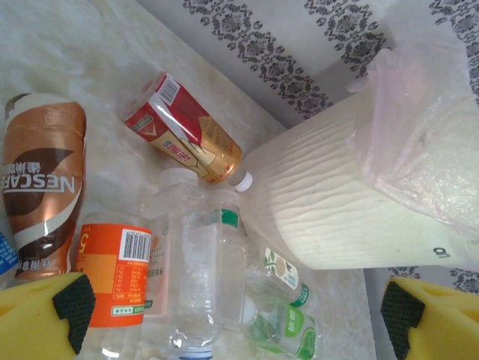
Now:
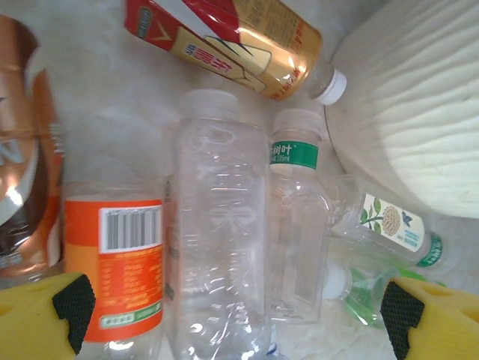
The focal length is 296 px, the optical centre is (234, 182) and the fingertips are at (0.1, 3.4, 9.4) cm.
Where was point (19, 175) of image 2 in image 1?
[69, 200]
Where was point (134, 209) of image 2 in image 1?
[141, 233]
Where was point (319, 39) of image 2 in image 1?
[240, 152]
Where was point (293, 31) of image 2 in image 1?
[228, 145]
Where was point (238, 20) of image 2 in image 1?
[201, 133]
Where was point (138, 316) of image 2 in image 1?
[135, 310]
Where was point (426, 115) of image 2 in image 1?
[297, 200]
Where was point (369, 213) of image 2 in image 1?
[268, 259]
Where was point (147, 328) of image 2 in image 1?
[138, 321]
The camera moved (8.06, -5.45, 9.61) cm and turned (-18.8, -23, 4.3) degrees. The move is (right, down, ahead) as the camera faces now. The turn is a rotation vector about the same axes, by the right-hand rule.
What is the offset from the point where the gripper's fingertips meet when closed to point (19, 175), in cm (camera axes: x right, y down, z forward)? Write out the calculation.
In image 1: (69, 200)
Lens distortion: small
Corrected for the turn = (69, 200) rotated by (18.8, 23, -4.3) degrees = (199, 111)
Parallax in x = 199 - 19 = 180 px
Pixels from centre = 199 - 234 = -35 px
Depth = (focal length * move right - pixels from centre * move ahead) / parallax = (296 * 8.06 - (-35) * 9.61) / 180 = (2385.76 - (-336.35)) / 180 = 2722.11 / 180 = 15.1 cm
Right of the camera ≈ -11.1 cm
Down from the camera ≈ -0.4 cm
Offset = (right, down, depth) - fingertips = (-11.1, -0.4, 15.1) - (0.1, 3.4, 9.4) = (-11.2, -3.8, 5.7) cm
Would the fingertips close on that exact spot? no
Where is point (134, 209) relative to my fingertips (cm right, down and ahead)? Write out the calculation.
In image 1: (141, 233)
Lens distortion: small
Corrected for the turn = (141, 233) rotated by (18.8, 23, -4.3) degrees = (264, 136)
Parallax in x = 264 - 134 = 130 px
Pixels from centre = 264 - 234 = 30 px
Depth = (focal length * move right - pixels from centre * move ahead) / parallax = (296 * 8.06 - 30 * 9.61) / 130 = (2385.76 - 288.3) / 130 = 2097.46 / 130 = 16.1 cm
Right of the camera = (x - centre x) * depth / focal length = (134 - 234) * 16.1 / 296 = -5.4 cm
Down from the camera = (y - centre y) * depth / focal length = (209 - 182) * 16.1 / 296 = 1.5 cm
Offset = (right, down, depth) - fingertips = (-5.4, 1.5, 16.1) - (0.1, 3.4, 9.4) = (-5.5, -1.9, 6.7) cm
Would the fingertips close on that exact spot? no
